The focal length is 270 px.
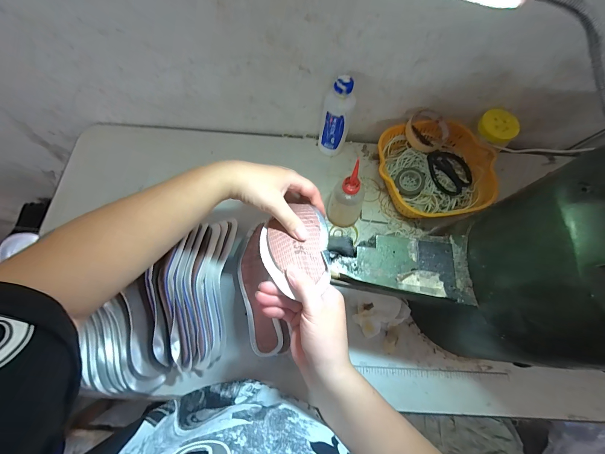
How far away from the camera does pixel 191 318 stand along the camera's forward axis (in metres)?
0.438

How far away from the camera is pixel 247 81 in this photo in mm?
495

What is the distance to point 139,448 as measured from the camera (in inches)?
9.32

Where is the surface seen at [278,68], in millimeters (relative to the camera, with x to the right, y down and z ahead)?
(-41, -271, 470)

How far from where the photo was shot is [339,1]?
372 mm

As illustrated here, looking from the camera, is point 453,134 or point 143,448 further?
point 453,134

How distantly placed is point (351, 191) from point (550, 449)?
134.4cm

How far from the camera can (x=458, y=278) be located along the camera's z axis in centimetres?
34.1

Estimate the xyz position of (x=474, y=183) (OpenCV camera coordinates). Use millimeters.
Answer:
(343, -86, 545)

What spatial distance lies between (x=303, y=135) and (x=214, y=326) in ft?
1.412

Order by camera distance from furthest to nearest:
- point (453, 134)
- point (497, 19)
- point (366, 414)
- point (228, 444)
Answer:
point (453, 134), point (497, 19), point (366, 414), point (228, 444)

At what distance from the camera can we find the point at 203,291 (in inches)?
17.82

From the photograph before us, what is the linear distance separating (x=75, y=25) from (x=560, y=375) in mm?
958

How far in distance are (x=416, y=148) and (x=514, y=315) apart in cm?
35.2

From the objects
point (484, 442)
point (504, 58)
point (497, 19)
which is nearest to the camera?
point (497, 19)

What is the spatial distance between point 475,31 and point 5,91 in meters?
0.849

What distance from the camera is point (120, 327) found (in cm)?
42.5

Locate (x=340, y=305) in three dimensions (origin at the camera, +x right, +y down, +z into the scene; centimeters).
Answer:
(4.5, 9.1, 32.1)

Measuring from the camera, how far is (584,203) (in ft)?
0.750

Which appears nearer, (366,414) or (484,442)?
(366,414)

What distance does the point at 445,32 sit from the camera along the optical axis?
410 mm

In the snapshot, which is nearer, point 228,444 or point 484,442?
point 228,444

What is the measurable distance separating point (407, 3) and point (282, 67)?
20.3 cm
